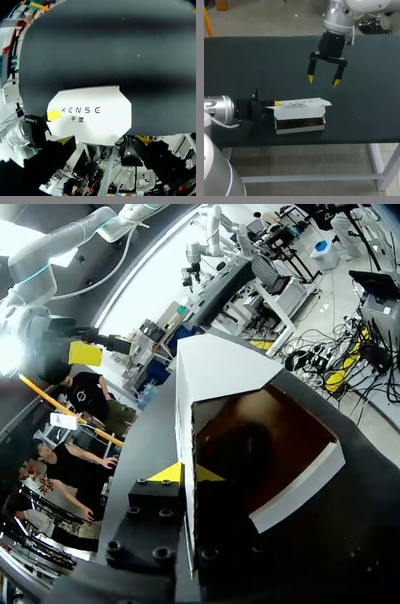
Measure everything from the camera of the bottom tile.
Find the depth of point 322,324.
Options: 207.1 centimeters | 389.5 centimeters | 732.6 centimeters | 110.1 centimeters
110.1 centimeters
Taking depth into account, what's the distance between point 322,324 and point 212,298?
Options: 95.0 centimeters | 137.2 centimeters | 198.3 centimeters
95.0 centimeters
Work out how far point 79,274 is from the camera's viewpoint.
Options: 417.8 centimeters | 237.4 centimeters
237.4 centimeters
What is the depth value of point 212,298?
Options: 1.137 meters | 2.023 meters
1.137 meters
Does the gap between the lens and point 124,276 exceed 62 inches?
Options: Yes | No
Yes
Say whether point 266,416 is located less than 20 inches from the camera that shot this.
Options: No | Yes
Yes
